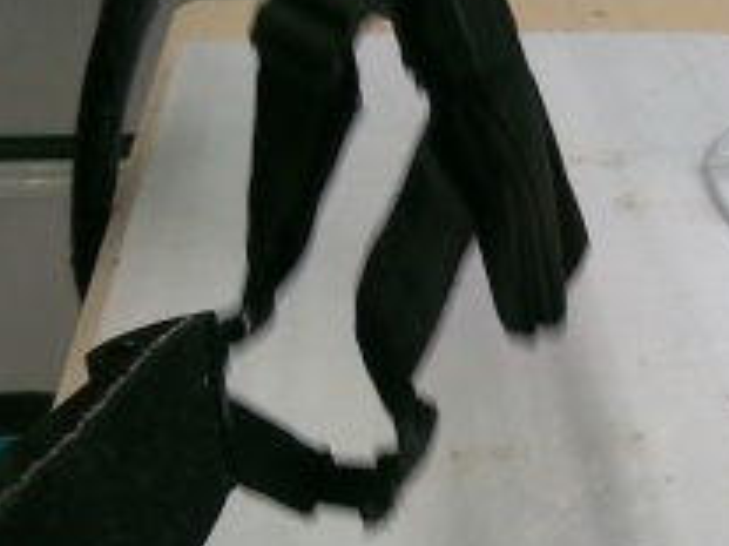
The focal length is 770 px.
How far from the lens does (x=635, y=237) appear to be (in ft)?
1.171

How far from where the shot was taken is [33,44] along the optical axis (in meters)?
1.741

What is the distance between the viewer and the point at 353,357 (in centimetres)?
31.6

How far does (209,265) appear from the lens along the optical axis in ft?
1.185

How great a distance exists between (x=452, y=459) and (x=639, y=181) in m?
0.196

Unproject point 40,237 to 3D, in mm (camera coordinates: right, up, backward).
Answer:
(-494, 53, -1311)

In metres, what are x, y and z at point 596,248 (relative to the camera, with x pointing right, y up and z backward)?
(0.110, 0.012, -0.353)

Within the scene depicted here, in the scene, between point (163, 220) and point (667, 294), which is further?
point (163, 220)

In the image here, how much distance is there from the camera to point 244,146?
0.426 metres

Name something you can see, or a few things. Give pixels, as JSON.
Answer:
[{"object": "strap", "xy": [470, 135]}]

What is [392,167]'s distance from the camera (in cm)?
40.6

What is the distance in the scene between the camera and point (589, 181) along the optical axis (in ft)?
1.278

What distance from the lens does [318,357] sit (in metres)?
0.318

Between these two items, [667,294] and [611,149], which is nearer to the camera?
[667,294]

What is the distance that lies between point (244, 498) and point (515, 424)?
0.101 m

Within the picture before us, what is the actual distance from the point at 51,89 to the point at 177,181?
4.394 feet

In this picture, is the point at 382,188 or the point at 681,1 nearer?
the point at 382,188

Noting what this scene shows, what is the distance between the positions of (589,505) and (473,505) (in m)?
0.041
